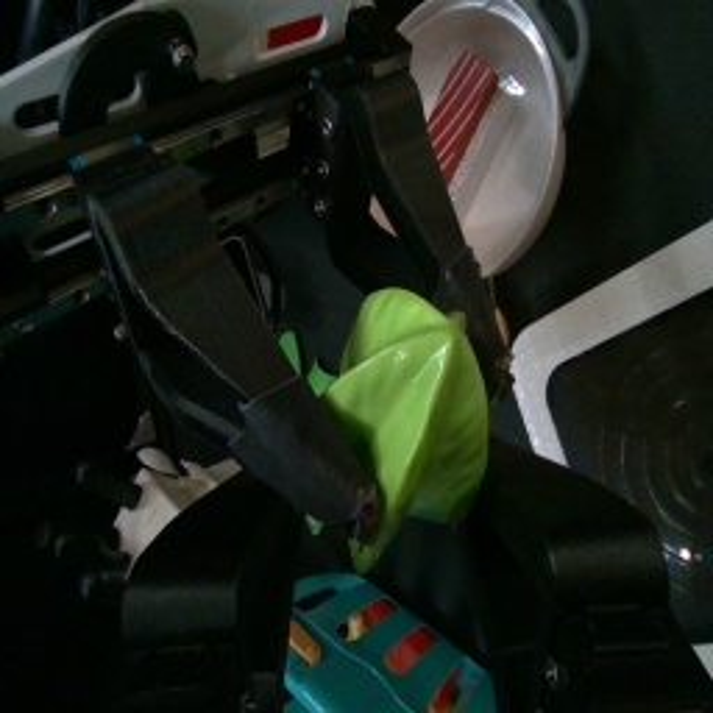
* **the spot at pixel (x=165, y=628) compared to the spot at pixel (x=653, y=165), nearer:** The spot at pixel (x=165, y=628)
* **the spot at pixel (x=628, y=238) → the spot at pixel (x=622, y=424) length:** 78 mm
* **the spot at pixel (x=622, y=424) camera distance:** 237 mm
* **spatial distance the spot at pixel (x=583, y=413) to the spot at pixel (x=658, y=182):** 101 mm
